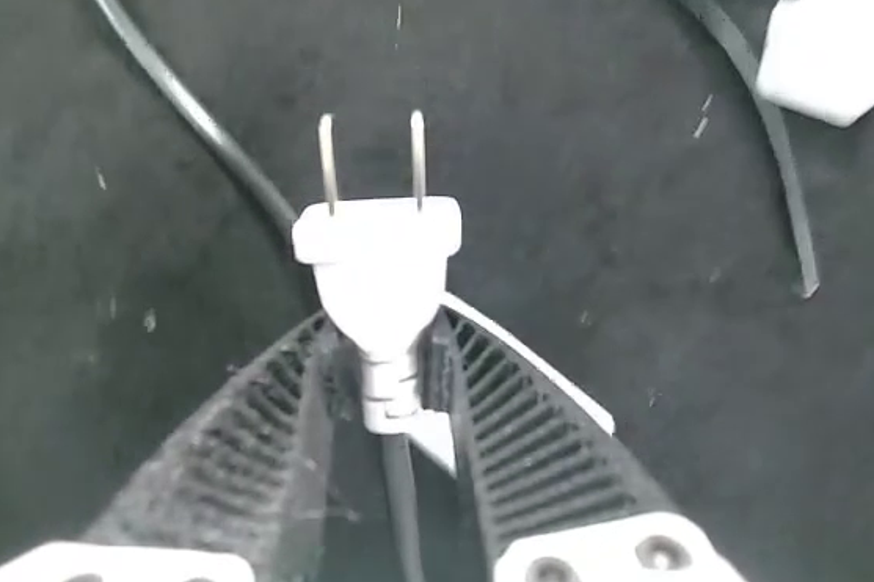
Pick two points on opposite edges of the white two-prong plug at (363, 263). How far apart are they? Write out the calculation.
Real size ≈ 2.5 cm
Edge pixels: (294, 246), (444, 284)
Apparent size = √((444 - 294)² + (284 - 246)²) = 155 px
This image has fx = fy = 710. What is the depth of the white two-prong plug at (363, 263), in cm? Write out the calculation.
Depth = focal length · real size / apparent size = 710 · 2.5 / 155 = 11.5 cm
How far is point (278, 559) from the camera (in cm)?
7.9
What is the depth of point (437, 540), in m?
0.162
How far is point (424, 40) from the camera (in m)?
0.199
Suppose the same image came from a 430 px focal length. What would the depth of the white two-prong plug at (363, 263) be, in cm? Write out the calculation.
Depth = focal length · real size / apparent size = 430 · 2.5 / 155 = 6.9 cm
